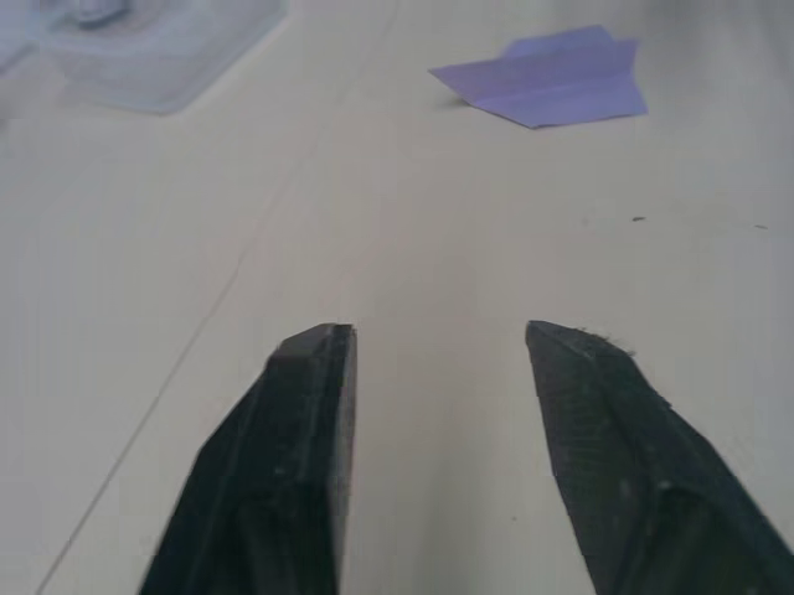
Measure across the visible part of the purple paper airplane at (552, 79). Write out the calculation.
Real size ~ 12.4 cm
Edge pixels: (457, 95), (633, 67)
Size in pixels = sqrt((633 - 457)**2 + (95 - 67)**2) = 178 px
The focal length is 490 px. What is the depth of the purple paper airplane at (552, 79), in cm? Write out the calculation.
Depth = focal length * real size / size in pixels = 490 * 12.4 / 178 = 34.1 cm
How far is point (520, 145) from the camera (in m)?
0.316
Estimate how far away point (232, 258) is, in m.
0.296
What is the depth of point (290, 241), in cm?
29.7
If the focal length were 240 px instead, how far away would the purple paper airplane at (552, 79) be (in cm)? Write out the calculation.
Depth = focal length * real size / size in pixels = 240 * 12.4 / 178 = 16.7 cm
